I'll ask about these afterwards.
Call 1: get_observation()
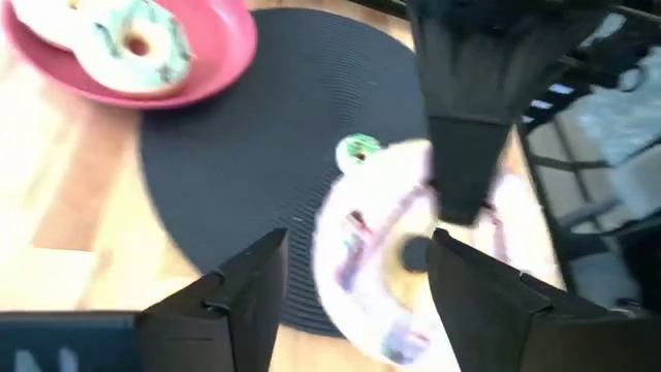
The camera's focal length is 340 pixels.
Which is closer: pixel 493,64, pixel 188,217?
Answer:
pixel 493,64
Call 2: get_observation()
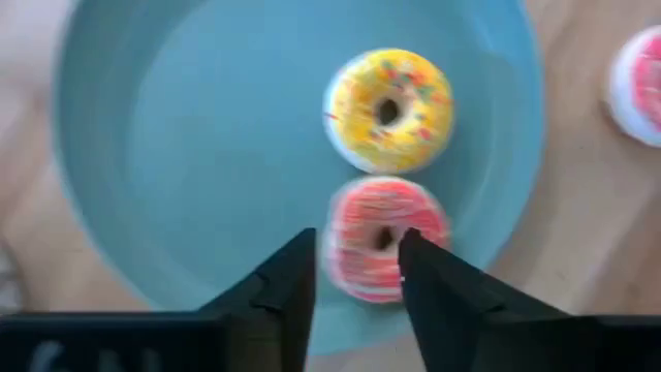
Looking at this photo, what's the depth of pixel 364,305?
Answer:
13.7 cm
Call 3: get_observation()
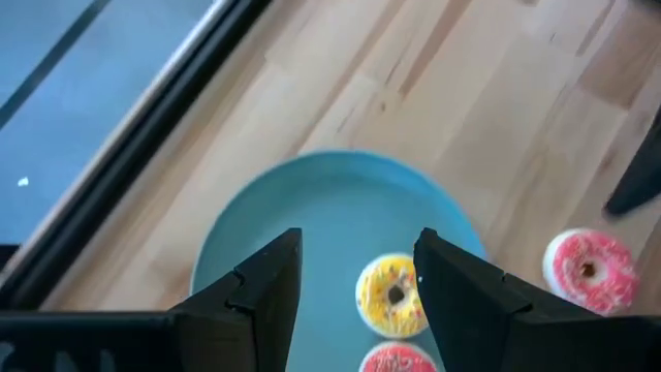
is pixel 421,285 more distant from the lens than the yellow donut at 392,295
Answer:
nope
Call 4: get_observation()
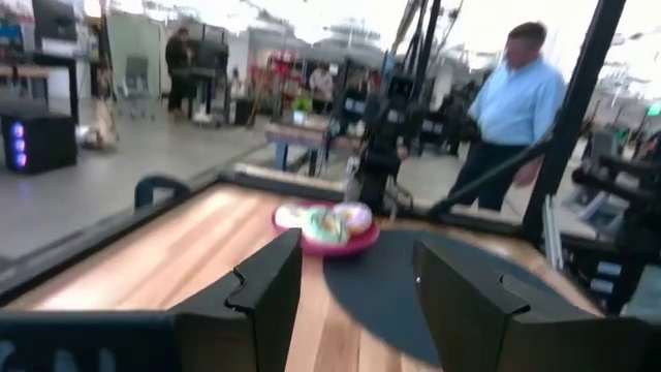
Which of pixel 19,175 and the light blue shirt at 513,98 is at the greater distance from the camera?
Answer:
pixel 19,175
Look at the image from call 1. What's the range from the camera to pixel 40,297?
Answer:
21.1 cm
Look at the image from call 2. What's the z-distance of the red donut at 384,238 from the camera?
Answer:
12.7 cm
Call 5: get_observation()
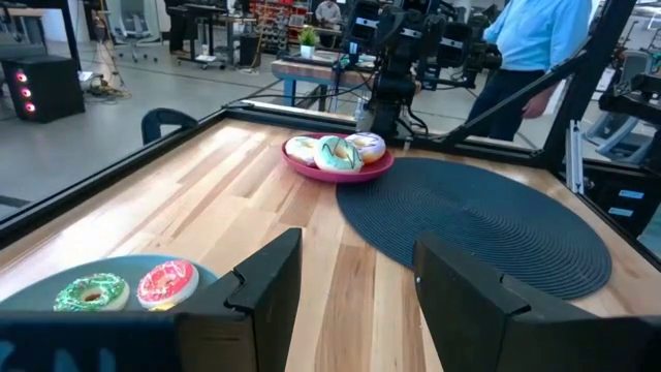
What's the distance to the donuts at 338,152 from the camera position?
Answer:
54.4 cm
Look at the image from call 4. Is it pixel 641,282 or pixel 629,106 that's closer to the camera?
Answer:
pixel 641,282
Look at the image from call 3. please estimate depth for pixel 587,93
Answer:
23.1 cm
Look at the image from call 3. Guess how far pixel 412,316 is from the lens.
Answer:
19.3 cm
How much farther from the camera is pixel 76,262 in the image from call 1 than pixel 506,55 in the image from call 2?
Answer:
9.7 cm
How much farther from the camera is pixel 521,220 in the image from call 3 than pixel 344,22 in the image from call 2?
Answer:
7.6 cm
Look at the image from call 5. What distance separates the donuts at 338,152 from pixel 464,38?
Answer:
26.4 cm
